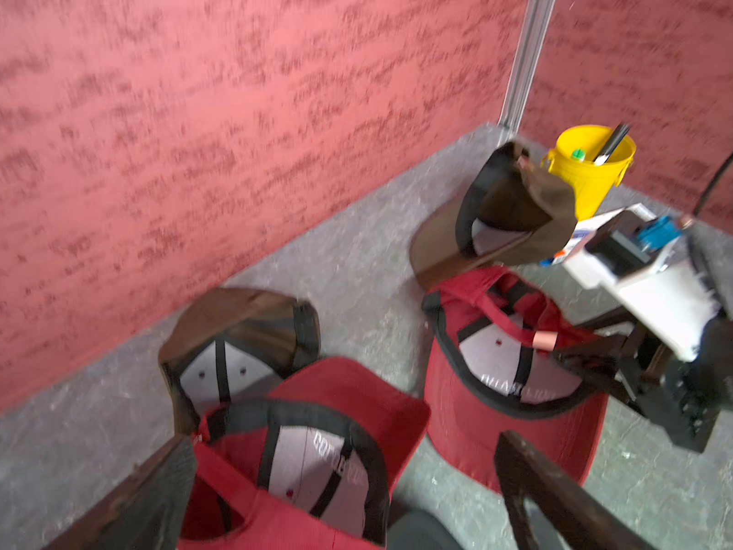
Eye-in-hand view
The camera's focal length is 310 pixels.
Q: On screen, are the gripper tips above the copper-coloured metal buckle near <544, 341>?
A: no
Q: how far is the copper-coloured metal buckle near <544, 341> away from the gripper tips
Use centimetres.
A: 31.4
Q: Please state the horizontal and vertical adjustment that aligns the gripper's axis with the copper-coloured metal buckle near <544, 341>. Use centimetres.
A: 21.2 to the right / 12.0 down
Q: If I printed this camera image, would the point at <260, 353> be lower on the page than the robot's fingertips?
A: no
